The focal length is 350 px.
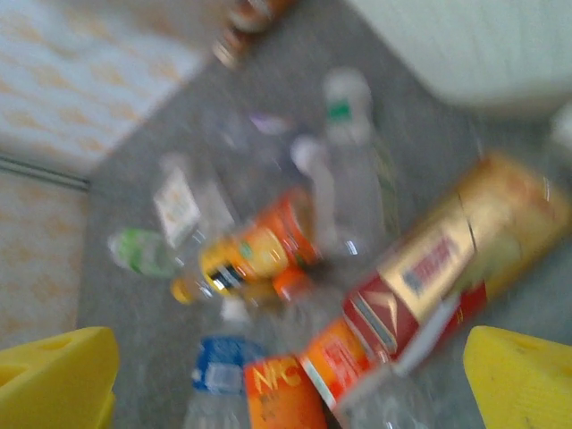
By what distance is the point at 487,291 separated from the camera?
0.637 ft

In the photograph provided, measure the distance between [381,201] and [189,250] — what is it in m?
0.228

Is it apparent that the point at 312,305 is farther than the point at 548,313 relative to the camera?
Yes

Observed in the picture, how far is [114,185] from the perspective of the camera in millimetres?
694

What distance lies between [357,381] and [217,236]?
0.708ft

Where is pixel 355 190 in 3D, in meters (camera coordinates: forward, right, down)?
(0.261, 0.049, -0.015)

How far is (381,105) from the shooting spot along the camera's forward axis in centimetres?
32.9

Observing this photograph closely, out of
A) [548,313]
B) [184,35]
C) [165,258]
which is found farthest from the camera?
[184,35]

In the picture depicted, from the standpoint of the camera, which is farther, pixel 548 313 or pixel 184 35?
pixel 184 35

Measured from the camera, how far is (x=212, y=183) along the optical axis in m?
0.478

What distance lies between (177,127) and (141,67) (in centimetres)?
11.6

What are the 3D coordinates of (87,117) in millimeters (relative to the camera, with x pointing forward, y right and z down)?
(671, -392, -182)

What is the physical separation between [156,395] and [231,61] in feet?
1.507

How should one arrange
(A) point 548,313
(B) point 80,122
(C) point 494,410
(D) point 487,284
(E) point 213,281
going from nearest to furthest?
(C) point 494,410, (D) point 487,284, (A) point 548,313, (E) point 213,281, (B) point 80,122

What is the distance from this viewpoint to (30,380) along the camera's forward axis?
0.065 m

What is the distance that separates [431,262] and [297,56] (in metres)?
0.318

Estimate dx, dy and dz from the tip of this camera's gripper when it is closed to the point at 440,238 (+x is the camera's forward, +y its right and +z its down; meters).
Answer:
(0.110, 0.088, -0.020)

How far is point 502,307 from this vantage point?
0.754 feet

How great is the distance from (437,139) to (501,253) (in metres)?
0.128

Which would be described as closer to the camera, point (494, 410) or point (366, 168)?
point (494, 410)

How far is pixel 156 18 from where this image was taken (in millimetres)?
502

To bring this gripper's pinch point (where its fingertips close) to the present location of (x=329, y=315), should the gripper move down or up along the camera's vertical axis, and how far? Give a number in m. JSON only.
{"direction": "down", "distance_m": 0.042}

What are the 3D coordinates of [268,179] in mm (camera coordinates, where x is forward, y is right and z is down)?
(406, -24, -38)

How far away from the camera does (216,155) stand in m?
0.485

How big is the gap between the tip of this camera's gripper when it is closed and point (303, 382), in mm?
203

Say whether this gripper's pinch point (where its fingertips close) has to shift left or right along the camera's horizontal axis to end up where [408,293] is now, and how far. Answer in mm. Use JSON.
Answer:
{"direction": "right", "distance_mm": 71}

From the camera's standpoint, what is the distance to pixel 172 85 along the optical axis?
61.8 centimetres
